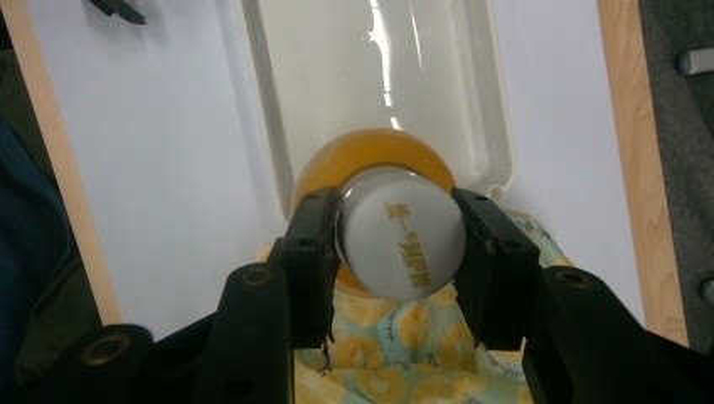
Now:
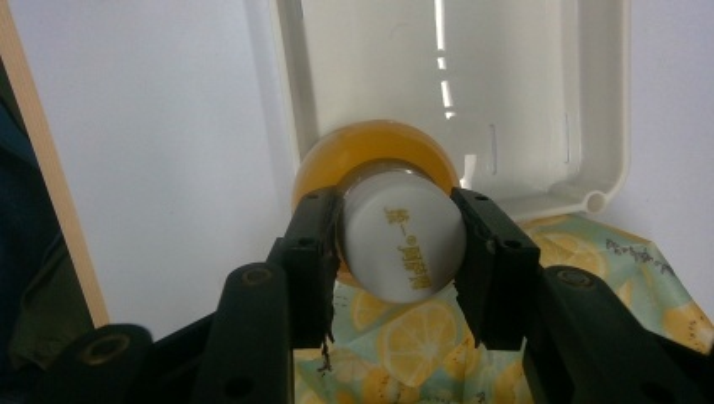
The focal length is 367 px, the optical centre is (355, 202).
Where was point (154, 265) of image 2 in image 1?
[158, 266]
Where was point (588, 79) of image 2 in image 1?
[485, 106]
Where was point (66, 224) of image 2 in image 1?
[84, 237]
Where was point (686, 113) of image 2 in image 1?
[560, 128]
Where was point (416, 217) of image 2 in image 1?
moved
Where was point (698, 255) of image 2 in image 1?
[586, 234]
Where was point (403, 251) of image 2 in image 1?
moved
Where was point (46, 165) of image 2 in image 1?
[70, 189]
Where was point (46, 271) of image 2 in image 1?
[54, 288]
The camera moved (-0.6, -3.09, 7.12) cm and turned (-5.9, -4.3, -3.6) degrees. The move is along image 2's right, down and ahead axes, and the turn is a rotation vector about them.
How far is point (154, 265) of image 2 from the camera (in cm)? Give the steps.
In image 1: (158, 266)
Lens distortion: small
Corrected for the turn = (158, 266) rotated by (5.9, 4.3, 3.6) degrees = (192, 215)
Shift in y = 215 - 265 = -50 px
Pixels from centre = 215 - 202 = 13 px
Depth = (focal length * move down - pixels from centre * move ahead) / shift = (367 * (-3.09) - 13 * 7.12) / (-50) = (-1134.03 - 92.56) / (-50) = -1226.59 / (-50) = 24.5 cm
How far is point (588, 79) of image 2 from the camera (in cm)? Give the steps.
In image 1: (485, 106)
Lens distortion: small
Corrected for the turn = (485, 106) rotated by (5.9, 4.3, 3.6) degrees = (529, 71)
Shift in x = 529 - 588 = -59 px
Pixels from centre = 529 - 355 = 174 px
Depth = (focal length * move right - pixels from centre * move ahead) / shift = (367 * (-0.6) - 174 * 7.12) / (-59) = (-220.2 - 1238.88) / (-59) = -1459.08 / (-59) = 24.7 cm
